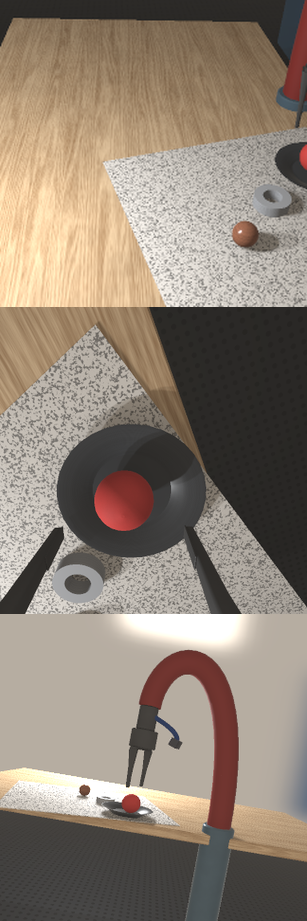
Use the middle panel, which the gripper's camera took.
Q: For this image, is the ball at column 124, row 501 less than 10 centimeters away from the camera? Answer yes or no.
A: no
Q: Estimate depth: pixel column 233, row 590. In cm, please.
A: 30.1 centimeters
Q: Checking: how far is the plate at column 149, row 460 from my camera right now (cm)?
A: 22.6 centimeters
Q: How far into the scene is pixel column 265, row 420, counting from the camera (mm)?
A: 1061 millimeters
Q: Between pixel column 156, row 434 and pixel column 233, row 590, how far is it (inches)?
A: 9.7 inches
